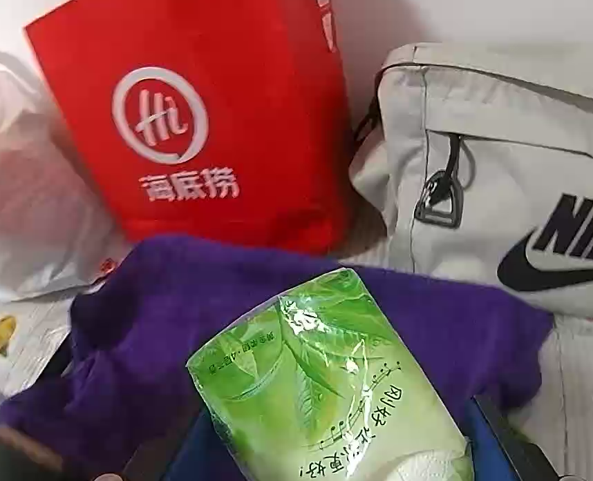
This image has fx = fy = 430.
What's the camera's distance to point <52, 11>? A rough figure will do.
Roughly 26 cm.

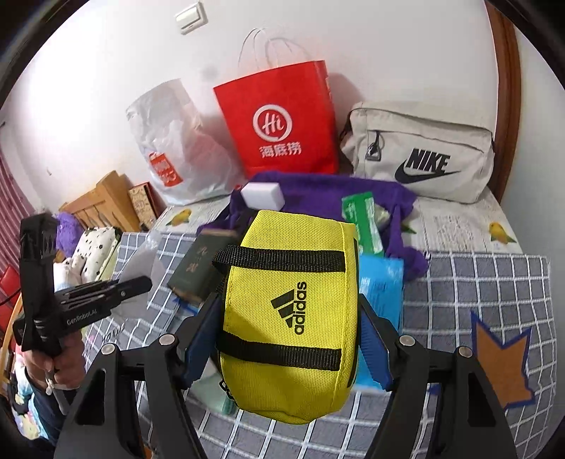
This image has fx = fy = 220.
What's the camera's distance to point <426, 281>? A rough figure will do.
Roughly 26 cm.

